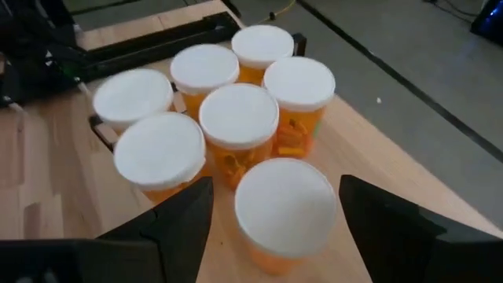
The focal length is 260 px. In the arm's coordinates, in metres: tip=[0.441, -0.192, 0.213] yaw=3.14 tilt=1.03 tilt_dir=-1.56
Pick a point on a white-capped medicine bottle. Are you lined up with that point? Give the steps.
White-capped medicine bottle: pixel (284, 211)
Spot straight below the gripper: (280, 192)
Gap right in the picture: about 0.001 m
Gap up in the picture: about -0.009 m
Picture right, in the arm's axes = (cos(yaw), sin(yaw)) = (cos(3.14), sin(3.14)) = (-1.000, 0.002)
Picture up, in the arm's axes = (-sin(yaw), cos(yaw)) = (-0.002, -1.000)
Move = gap right * picture right + gap up * picture up = 0.001 * (-1.000, 0.002) + (-0.009) * (-0.002, -1.000) = (-0.001, 0.009) m
Target = tip + move = (0.441, -0.192) + (-0.001, 0.009) = (0.440, -0.183) m
Distance to move = sqrt((-0.001)^2 + 0.009^2) = 0.009 m
Lined up (within 0.02 m)? 0.009 < 0.02, so yes
